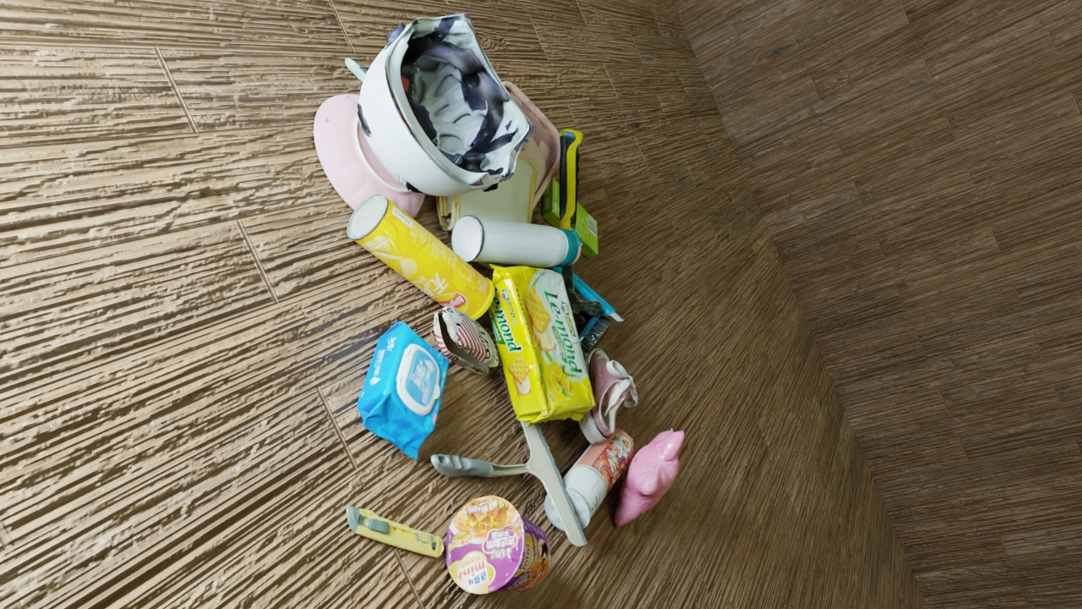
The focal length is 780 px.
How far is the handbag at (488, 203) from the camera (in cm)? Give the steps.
Edges: (436, 200), (535, 189)
Physical size across the line of sight ~ 15.2 cm
Size in pixels = sqrt((535 - 436)**2 + (200 - 189)**2) = 100 px
Distance = focal length * physical size / size in pixels = 780 * 15.2 / 100 = 118.6 cm
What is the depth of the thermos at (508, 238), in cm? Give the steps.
Edges: (451, 237), (581, 250)
Physical size across the line of sight ~ 19.8 cm
Size in pixels = sqrt((581 - 451)**2 + (250 - 237)**2) = 131 px
Distance = focal length * physical size / size in pixels = 780 * 19.8 / 131 = 117.9 cm
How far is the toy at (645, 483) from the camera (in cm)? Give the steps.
Edges: (683, 431), (615, 525)
Physical size across the line of sight ~ 19.0 cm
Size in pixels = sqrt((683 - 615)**2 + (525 - 431)**2) = 116 px
Distance = focal length * physical size / size in pixels = 780 * 19.0 / 116 = 127.8 cm
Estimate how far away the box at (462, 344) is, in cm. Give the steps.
Edges: (433, 319), (499, 364)
Physical size across the line of sight ~ 10.7 cm
Size in pixels = sqrt((499 - 433)**2 + (364 - 319)**2) = 80 px
Distance = focal length * physical size / size in pixels = 780 * 10.7 / 80 = 104.3 cm
